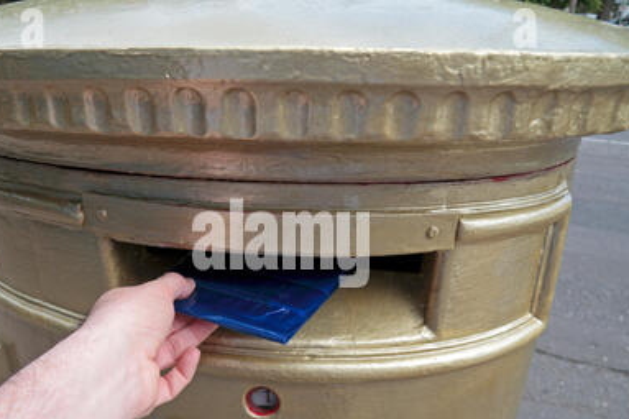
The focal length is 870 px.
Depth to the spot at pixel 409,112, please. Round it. 21 inches
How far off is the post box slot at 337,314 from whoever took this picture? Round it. 27 inches
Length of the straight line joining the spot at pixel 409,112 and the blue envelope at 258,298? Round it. 8 inches
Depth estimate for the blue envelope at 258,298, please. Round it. 26 inches
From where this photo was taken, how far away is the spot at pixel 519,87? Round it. 21 inches
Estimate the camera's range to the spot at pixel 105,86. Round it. 21 inches
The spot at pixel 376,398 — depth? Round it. 26 inches
